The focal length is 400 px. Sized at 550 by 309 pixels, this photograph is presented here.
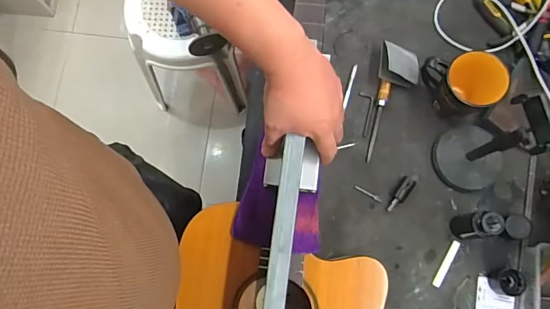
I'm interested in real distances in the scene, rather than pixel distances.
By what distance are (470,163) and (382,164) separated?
0.140m

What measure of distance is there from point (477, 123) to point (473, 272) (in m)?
0.245

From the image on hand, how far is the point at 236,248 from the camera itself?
550 mm

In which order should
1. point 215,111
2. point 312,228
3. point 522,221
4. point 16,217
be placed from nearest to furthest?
point 16,217 < point 312,228 < point 522,221 < point 215,111

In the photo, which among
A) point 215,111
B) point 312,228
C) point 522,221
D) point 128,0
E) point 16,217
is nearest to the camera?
point 16,217

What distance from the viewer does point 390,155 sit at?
68.9 cm

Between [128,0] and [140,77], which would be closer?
[128,0]

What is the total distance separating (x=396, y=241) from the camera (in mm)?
664

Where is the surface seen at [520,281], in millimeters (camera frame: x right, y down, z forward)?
(371, 192, 613)

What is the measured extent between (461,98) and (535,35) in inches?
8.55

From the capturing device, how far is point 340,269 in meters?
0.539

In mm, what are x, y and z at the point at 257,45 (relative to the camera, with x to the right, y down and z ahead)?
(-19, -117, 429)

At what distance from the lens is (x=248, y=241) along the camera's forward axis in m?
0.553

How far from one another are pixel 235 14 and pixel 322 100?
0.149 meters

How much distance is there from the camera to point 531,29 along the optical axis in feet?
2.299

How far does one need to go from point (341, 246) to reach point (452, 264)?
178mm

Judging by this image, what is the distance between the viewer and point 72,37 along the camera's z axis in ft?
5.122

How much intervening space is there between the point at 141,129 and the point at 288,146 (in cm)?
116.3

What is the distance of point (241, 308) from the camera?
0.610m

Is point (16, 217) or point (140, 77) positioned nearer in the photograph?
point (16, 217)

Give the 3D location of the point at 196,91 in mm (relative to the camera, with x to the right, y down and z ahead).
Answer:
(-296, -240, 1507)

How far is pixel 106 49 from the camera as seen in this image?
1.545 metres

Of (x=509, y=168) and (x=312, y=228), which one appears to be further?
(x=509, y=168)
